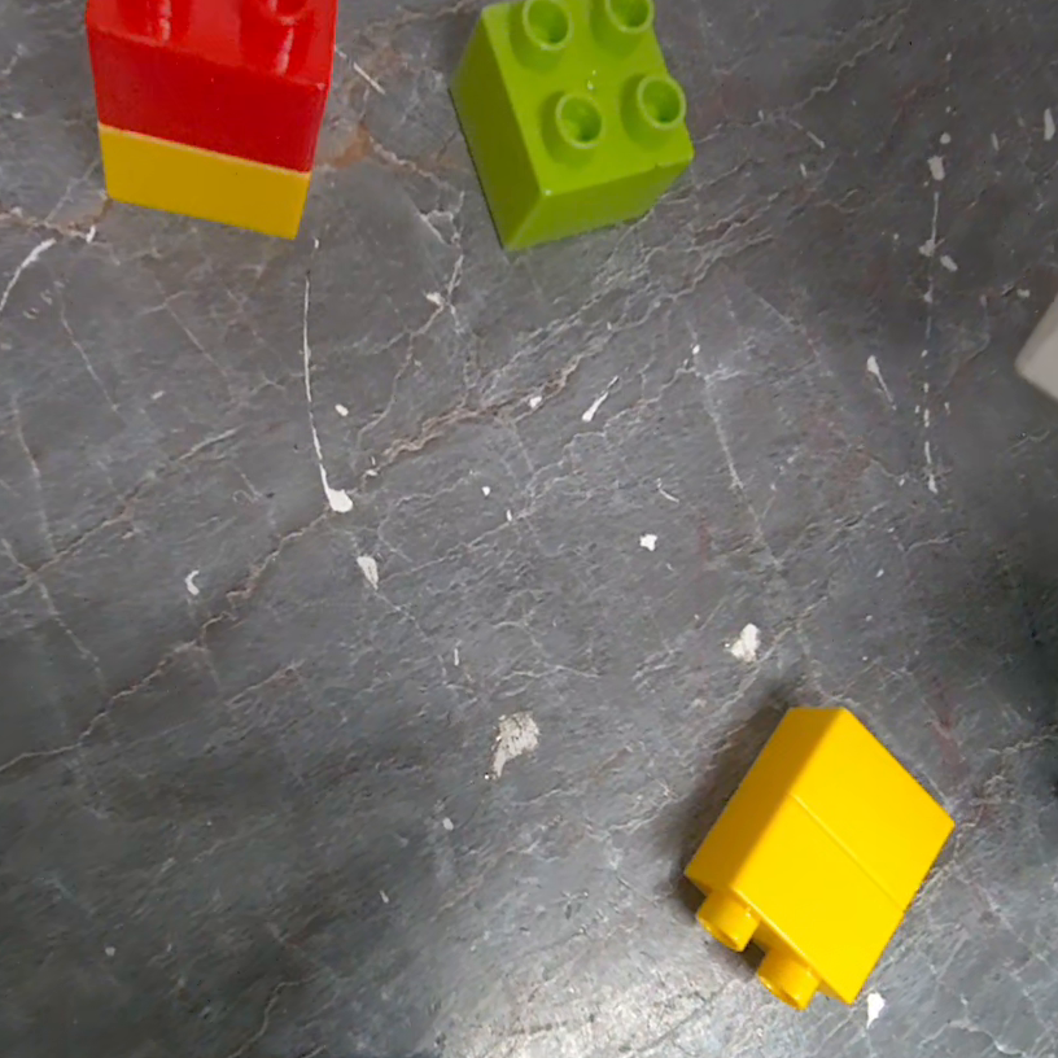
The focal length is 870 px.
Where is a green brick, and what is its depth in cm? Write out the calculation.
Location: (571, 105)
Endpoints: (465, 138), (675, 82)
Apparent size = √((675 - 465)² + (138 - 82)²) = 217 px
True size ≈ 3.7 cm
Distance from the camera = focal length · true size / apparent size = 870 · 3.7 / 217 = 14.8 cm
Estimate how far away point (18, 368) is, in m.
0.14
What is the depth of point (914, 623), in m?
0.18
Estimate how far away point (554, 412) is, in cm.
16.4
